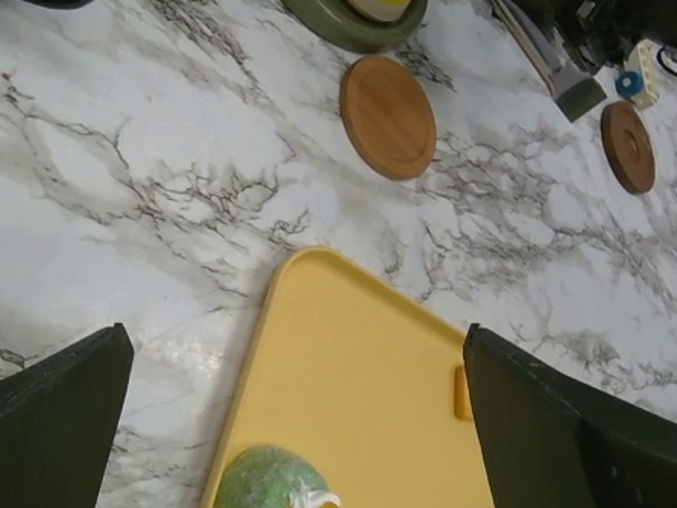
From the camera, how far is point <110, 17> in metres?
0.298 m
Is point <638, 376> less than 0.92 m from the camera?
yes
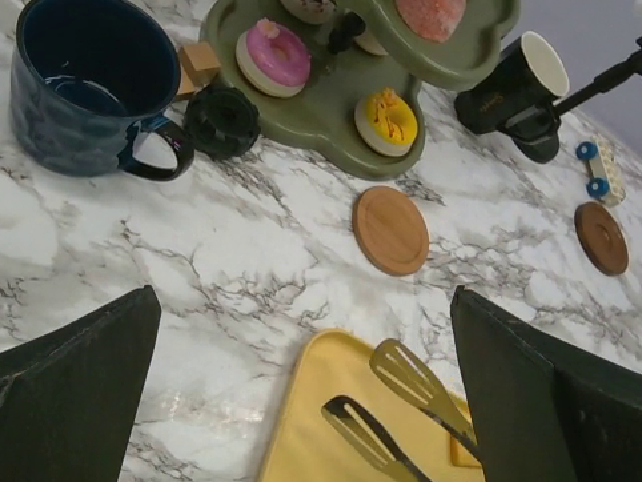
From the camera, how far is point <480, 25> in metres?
0.447 m
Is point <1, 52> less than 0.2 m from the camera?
no
